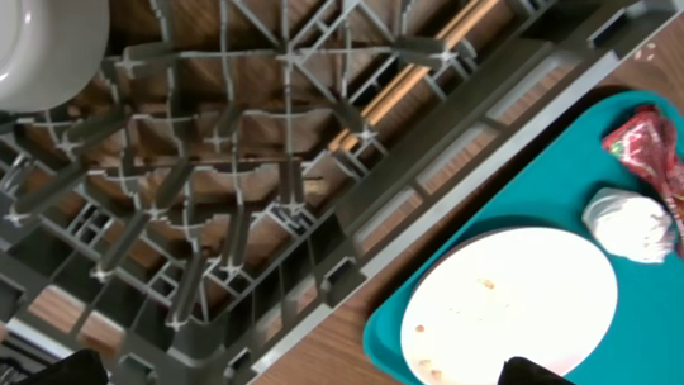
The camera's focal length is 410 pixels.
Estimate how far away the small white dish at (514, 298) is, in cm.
33.8
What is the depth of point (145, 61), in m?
0.212
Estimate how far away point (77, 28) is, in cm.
19.8
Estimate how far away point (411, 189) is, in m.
0.245
